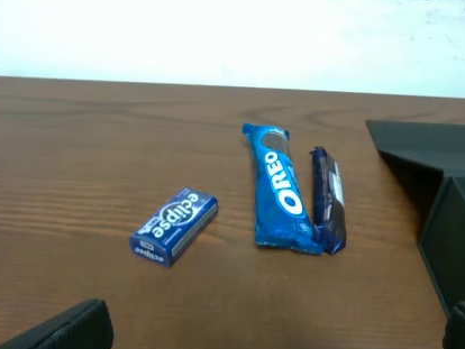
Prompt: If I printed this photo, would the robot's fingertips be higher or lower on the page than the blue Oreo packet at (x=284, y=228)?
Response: Lower

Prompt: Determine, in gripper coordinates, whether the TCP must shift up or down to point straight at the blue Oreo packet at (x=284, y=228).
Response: down

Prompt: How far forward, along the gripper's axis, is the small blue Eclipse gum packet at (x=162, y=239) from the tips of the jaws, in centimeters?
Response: 17.5

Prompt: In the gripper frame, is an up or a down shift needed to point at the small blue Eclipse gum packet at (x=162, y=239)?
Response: down

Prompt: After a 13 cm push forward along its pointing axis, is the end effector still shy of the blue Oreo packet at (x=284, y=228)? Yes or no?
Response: Yes

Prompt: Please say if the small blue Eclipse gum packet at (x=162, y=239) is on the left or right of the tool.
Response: left

